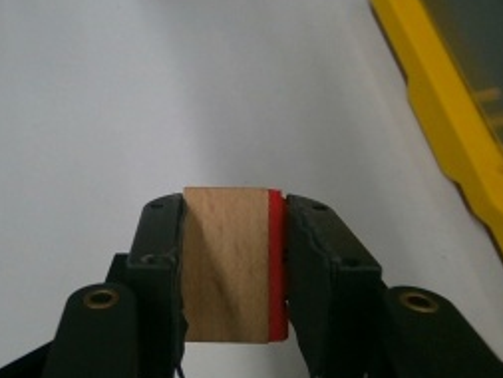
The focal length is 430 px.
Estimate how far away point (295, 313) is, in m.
0.09
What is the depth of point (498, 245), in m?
0.22
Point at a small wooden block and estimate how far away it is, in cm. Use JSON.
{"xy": [227, 217], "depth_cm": 9.0}
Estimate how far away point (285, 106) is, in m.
0.24
